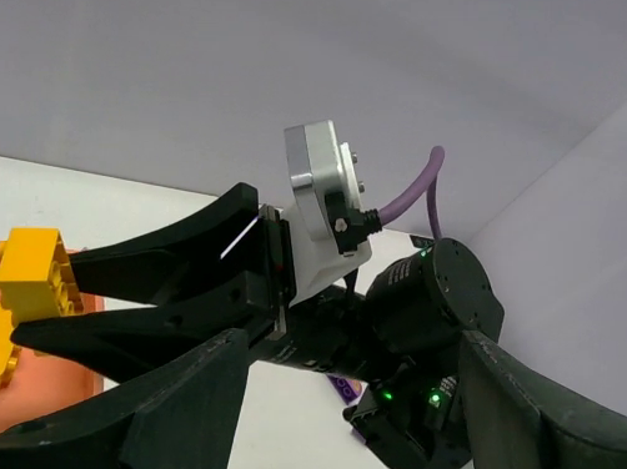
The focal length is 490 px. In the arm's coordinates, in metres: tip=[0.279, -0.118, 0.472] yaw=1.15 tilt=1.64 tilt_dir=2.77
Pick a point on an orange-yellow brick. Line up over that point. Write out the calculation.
Orange-yellow brick: pixel (33, 277)
Spot straight below the gripper: below the picture
Error right in the picture ≈ -0.101 m
Error up in the picture ≈ 0.060 m
Picture right, in the arm's axes = (cos(yaw), sin(yaw)) = (cos(1.15), sin(1.15)) = (0.408, 0.913)
Picture up, in the arm's axes = (-sin(yaw), cos(yaw)) = (-0.913, 0.408)
Move = error right × picture right + error up × picture up = -0.101 × (0.408, 0.913) + 0.060 × (-0.913, 0.408) = (-0.096, -0.068) m
Target = tip + move = (0.279, -0.118) + (-0.096, -0.068) = (0.183, -0.186) m
Length of the move = √((-0.096)² + (-0.068)²) = 0.118 m
Lined up before moving (within 0.02 m)? 0.118 ≥ 0.02, so no
